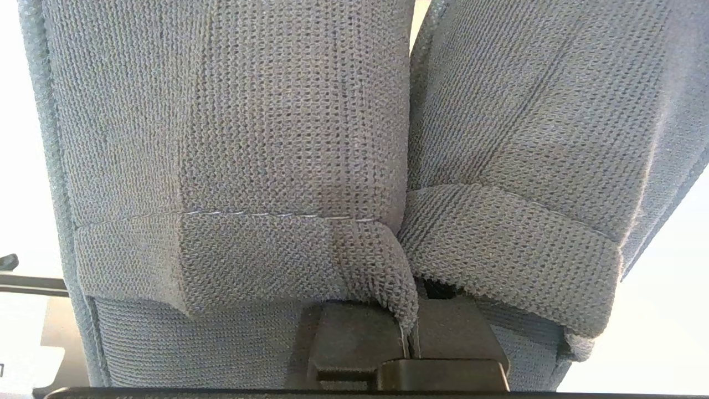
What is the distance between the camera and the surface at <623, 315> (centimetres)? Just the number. 60.3
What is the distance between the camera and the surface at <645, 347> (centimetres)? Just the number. 60.1
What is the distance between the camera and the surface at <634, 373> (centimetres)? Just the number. 59.7
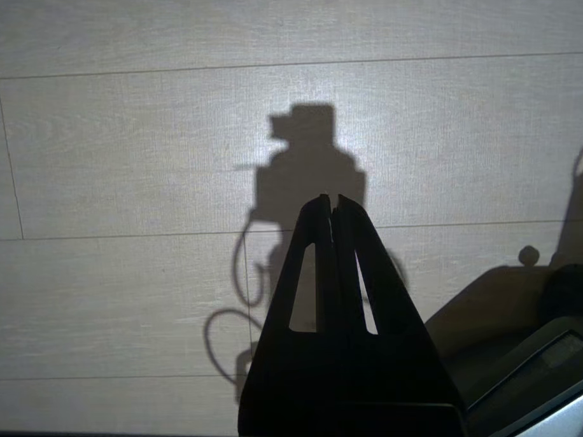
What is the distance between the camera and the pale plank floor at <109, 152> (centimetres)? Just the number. 50.9
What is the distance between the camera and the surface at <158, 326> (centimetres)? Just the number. 54.6
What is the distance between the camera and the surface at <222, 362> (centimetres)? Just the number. 55.2
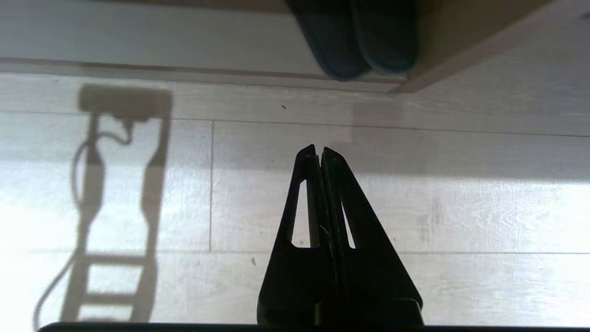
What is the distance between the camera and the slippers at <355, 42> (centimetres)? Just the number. 35.5
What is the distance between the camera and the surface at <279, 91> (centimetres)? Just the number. 45.2
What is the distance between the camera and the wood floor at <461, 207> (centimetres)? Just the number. 48.5
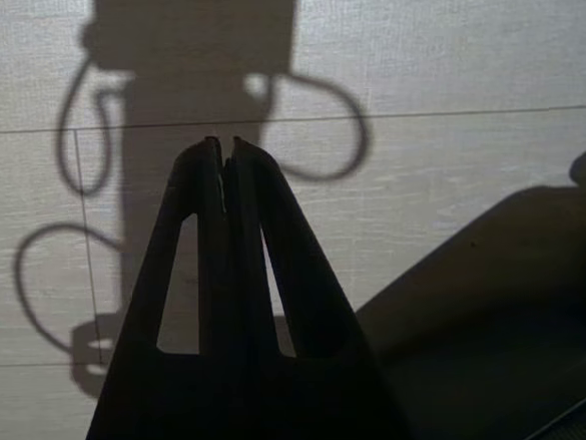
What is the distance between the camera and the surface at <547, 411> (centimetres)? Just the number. 34.4
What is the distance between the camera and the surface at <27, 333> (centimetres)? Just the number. 49.0
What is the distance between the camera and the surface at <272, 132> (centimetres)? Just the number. 45.3
